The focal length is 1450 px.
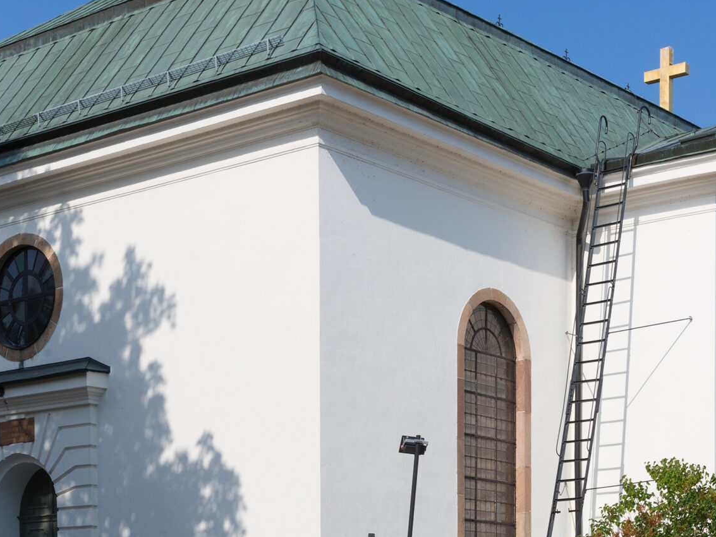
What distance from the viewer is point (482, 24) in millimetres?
25044

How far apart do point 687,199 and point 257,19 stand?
22.4ft

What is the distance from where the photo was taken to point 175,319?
62.8 ft

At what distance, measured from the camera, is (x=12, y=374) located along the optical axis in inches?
807

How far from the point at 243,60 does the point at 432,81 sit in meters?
3.16

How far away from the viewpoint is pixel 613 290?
71.1ft

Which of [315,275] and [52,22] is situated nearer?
[315,275]

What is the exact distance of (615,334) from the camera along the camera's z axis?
21.7m

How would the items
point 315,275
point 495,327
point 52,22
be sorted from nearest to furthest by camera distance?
point 315,275, point 495,327, point 52,22

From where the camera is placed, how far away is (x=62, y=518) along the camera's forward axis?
19.8 m

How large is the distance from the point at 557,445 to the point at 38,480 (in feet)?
25.0

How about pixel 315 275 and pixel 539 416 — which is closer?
pixel 315 275

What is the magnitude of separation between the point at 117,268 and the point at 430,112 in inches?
188

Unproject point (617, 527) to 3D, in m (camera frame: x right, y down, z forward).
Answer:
(3.56, 3.55, 19.90)

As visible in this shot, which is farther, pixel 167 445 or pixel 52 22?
pixel 52 22

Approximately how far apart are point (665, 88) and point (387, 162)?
1582 cm

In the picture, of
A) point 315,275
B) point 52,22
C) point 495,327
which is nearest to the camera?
point 315,275

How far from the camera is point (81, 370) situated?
19474 millimetres

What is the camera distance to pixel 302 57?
18.0 meters

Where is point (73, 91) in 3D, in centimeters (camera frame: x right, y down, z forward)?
(-426, -264, 2186)

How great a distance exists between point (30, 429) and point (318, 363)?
16.5ft

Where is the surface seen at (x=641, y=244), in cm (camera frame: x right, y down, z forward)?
(425, -36, 2182)

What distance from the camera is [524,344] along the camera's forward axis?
831 inches
